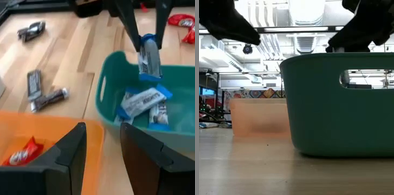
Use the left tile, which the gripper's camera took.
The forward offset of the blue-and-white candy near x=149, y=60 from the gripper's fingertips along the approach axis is 0.09 m.
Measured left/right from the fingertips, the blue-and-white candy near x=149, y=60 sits 0.06 m to the right.
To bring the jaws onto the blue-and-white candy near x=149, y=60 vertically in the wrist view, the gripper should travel 0.03 m up.
